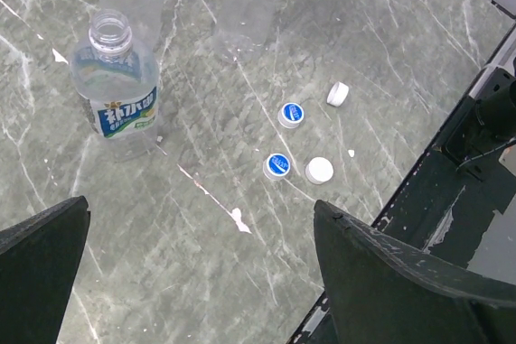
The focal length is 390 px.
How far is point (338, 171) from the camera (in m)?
0.49
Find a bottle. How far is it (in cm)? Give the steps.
Position in the image: (114, 67)
Opposite edges: (82, 98), (157, 67)
Apparent span = sqrt((157 - 82)^2 + (98 - 67)^2) = 81 px
Actual span ≈ 6.6 cm
Depth = focal length * actual span / apparent span = 390 * 6.6 / 81 = 31.8 cm
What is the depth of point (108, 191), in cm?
42.8
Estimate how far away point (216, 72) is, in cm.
51.0
